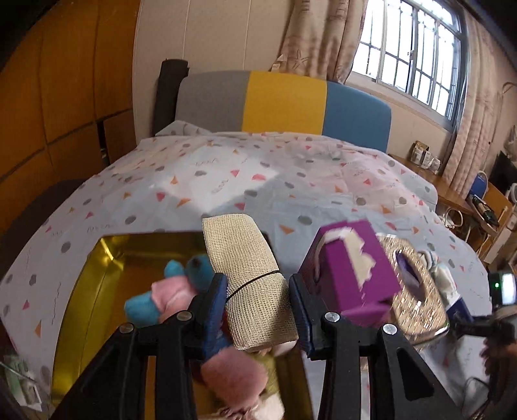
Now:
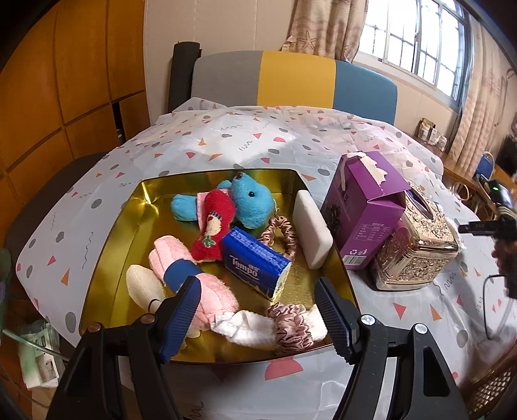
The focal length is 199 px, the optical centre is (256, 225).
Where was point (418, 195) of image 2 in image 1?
[410, 262]
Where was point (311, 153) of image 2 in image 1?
[293, 193]
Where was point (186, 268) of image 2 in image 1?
hidden
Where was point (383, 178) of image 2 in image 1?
[368, 275]
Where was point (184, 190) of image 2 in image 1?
[146, 247]
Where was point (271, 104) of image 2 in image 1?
[257, 130]
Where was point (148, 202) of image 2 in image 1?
[110, 257]
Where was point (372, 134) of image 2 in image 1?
[362, 166]
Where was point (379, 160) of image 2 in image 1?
[367, 235]
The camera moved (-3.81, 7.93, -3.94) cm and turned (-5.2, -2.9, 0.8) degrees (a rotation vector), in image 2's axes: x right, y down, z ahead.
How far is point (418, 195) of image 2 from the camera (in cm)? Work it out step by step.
Same point in image 1: (410, 262)
Lens distortion: too large to triangulate
Depth ~ 23.6 cm
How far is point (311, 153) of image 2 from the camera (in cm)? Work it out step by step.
Same point in image 1: (293, 193)
Lens distortion: too large to triangulate
Depth ~ 54.0 cm
